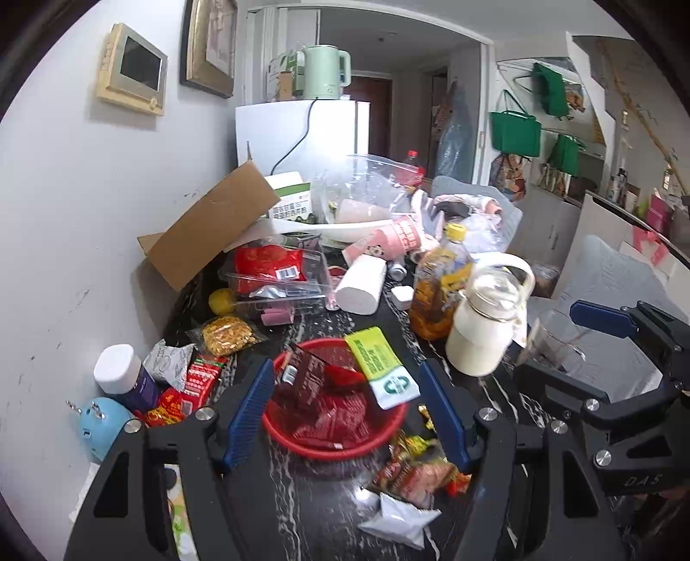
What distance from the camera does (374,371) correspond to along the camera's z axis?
0.316 m

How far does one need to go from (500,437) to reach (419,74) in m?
3.693

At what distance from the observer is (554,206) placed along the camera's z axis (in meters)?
1.503

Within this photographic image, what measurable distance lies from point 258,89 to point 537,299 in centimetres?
212.0

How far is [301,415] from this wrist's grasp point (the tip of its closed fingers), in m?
0.180

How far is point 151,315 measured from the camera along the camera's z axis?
0.418 meters

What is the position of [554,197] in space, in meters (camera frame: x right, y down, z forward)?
(1.666, -0.744, 1.496)

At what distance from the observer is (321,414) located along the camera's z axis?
0.914 feet

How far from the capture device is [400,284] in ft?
1.957

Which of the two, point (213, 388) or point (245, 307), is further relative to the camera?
point (245, 307)

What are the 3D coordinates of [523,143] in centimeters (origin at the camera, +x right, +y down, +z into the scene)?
(133.6, -110.5, 139.3)

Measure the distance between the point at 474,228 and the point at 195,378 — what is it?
668 millimetres

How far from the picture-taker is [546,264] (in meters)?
1.619

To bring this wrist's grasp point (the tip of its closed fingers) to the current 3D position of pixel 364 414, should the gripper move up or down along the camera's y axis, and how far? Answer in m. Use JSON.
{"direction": "down", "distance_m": 0.112}

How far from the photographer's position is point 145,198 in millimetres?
390

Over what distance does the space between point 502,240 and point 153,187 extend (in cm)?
82.1

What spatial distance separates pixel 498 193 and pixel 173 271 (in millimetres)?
868

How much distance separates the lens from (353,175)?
0.608 metres

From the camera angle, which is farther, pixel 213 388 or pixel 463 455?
pixel 213 388

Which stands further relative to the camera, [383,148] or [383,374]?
[383,148]

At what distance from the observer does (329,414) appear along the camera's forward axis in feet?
0.916

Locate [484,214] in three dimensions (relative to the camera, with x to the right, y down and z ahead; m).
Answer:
(0.358, -0.196, 0.583)

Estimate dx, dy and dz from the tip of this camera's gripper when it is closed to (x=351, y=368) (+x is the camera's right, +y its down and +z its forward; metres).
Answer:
(0.012, 0.074, 0.234)

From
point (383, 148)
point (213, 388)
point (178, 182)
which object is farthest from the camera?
point (383, 148)

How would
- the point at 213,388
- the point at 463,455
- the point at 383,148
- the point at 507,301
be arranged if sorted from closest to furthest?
the point at 463,455, the point at 507,301, the point at 213,388, the point at 383,148

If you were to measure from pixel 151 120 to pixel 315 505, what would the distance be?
0.713 meters

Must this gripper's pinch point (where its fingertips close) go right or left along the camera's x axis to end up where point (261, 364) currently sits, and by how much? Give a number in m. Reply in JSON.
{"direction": "left", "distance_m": 0.034}
